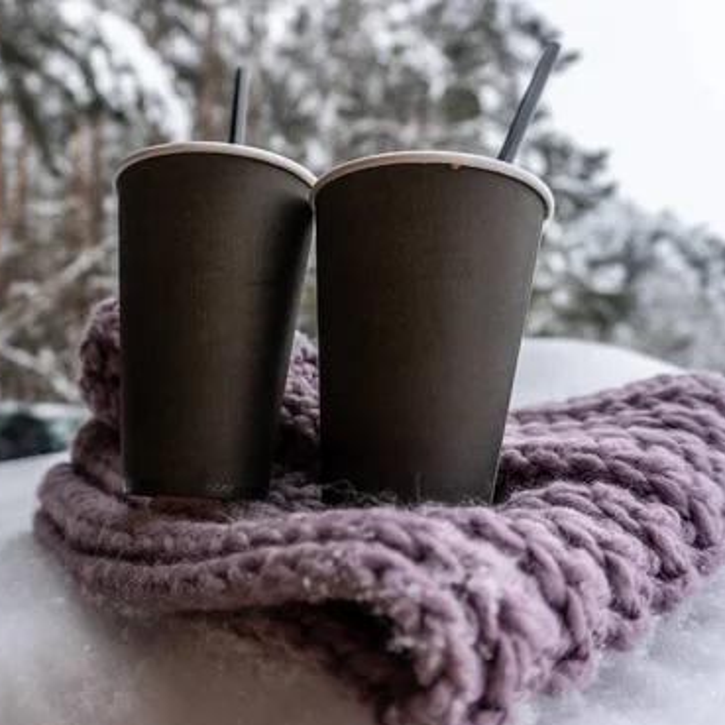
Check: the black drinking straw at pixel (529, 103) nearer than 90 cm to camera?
Yes.

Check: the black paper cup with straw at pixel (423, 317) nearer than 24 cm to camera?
No.

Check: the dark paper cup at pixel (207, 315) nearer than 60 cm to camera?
Yes.

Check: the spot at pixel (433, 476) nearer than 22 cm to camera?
No.

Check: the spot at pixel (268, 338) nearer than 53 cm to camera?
Yes.

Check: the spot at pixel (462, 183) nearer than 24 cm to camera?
No.

